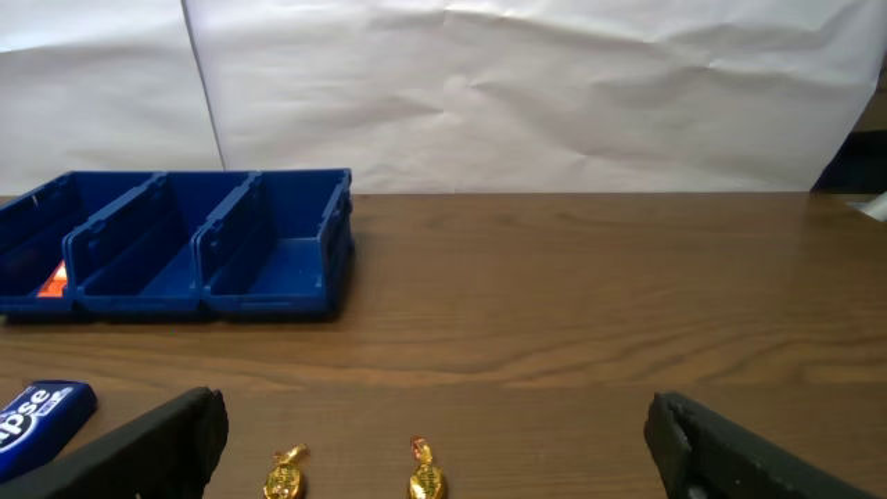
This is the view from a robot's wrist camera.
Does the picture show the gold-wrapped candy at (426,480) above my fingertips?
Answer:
No.
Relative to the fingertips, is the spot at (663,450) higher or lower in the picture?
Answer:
In the picture, the spot at (663,450) appears lower than the fingertips.
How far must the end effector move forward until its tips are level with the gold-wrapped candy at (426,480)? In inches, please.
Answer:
Looks like 3 in.
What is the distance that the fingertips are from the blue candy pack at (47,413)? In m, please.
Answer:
Roughly 0.30 m.
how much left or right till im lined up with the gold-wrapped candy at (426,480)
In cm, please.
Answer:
1 cm left to line up with the gold-wrapped candy at (426,480).
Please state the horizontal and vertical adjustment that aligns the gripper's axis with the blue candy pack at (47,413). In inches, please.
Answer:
To center the blue candy pack at (47,413) on the tool axis, the gripper moves 9 in left and 6 in down.
